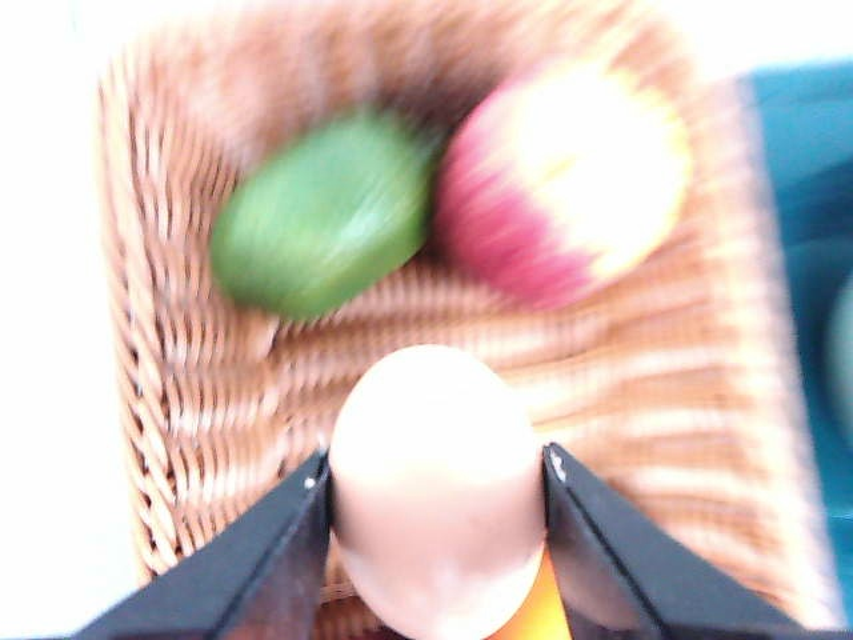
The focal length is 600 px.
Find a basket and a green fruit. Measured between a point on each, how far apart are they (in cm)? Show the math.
Basket: at (173, 440), depth ≈ 18.1 cm
Green fruit: at (323, 228), depth ≈ 18.6 cm
Difference in the image plane ≈ 7.7 cm
Depth difference = 18.6 - 18.1 = 0.5 cm
Distance = √(difference in the image plane² + depth difference²) = √(7.7² + 0.5²) = 7.7 cm
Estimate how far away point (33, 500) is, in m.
0.230
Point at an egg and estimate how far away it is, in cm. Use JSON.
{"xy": [435, 484], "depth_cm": 10.7}
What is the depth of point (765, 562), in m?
0.190
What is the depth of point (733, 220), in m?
0.199
